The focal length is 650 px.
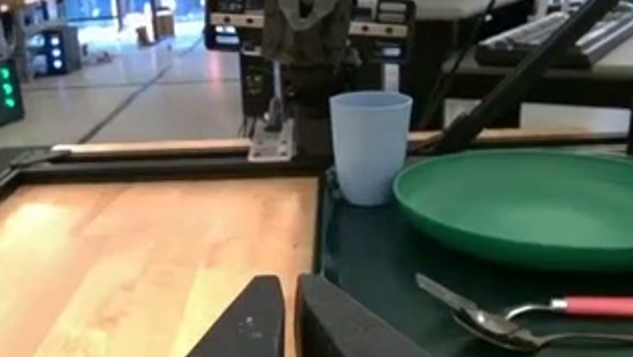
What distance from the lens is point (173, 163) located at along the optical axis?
773 millimetres

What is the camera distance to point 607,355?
0.42 metres

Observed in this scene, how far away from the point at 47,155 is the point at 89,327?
1.428 ft

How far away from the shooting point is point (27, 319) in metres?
0.46

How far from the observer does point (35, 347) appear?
1.409 ft

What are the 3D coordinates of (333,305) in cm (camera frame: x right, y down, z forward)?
(0.2, 1.8, 9.3)

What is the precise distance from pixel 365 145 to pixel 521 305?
23.4 centimetres

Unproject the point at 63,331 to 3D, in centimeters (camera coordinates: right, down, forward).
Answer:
(-18.5, 11.2, 45.0)

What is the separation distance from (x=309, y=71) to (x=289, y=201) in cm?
14.9

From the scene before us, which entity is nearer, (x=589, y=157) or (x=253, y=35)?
(x=253, y=35)

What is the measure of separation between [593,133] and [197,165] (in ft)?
1.56

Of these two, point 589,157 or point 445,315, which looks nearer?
point 445,315

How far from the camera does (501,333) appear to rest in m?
0.43

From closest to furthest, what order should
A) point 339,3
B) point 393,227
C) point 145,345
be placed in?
point 145,345
point 339,3
point 393,227

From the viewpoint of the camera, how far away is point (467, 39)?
1062 millimetres

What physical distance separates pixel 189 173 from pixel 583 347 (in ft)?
1.55

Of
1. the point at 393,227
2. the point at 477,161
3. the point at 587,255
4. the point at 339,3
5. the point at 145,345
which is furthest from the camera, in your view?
the point at 477,161

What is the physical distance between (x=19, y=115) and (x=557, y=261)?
4898 mm

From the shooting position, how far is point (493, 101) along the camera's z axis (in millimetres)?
771

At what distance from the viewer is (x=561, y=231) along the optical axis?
0.59m

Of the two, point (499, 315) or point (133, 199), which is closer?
point (499, 315)

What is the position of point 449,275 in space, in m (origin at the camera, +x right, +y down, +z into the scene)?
(0.102, 0.077, 0.527)

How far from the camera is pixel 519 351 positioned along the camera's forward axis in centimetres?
42.9
